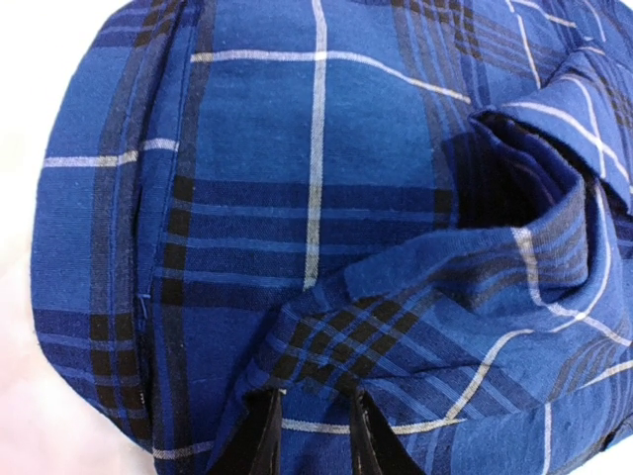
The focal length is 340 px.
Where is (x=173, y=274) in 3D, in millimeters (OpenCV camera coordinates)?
(-39, 11, 86)

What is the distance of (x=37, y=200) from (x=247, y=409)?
0.09m

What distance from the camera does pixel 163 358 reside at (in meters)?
0.08

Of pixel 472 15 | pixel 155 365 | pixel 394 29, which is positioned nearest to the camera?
pixel 155 365

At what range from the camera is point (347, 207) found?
0.10 metres

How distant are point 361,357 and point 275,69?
92 mm

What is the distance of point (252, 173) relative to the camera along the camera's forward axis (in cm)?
9.4

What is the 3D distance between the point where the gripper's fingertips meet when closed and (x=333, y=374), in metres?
0.01

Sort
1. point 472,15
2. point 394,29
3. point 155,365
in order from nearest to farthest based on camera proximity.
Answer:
point 155,365
point 394,29
point 472,15

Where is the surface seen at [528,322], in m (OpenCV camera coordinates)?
(0.068, 0.028, 0.090)

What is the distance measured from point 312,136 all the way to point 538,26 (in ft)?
0.62

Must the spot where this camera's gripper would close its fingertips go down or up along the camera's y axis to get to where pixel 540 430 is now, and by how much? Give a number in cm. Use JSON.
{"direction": "down", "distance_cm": 2.6}

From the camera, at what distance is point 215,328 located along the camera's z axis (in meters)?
0.09

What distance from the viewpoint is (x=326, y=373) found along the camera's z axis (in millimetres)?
94

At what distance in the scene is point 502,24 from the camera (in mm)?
147

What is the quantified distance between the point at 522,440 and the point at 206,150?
153 mm

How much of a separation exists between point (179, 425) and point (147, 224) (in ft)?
0.19

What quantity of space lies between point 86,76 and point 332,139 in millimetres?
82

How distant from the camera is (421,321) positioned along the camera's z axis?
9.6 cm

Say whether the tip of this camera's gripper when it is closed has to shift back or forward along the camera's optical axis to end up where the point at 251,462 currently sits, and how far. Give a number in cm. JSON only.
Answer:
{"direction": "back", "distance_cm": 3.4}

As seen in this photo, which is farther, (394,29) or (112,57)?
(394,29)

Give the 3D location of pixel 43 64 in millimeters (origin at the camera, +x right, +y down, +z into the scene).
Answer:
(-117, -72, 99)

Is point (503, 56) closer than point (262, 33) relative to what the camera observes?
No

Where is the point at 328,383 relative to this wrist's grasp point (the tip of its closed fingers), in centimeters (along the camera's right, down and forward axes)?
(0.4, -0.7, 0.2)

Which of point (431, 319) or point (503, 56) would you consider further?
point (503, 56)

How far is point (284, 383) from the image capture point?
3.54 inches

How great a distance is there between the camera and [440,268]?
8.1 cm
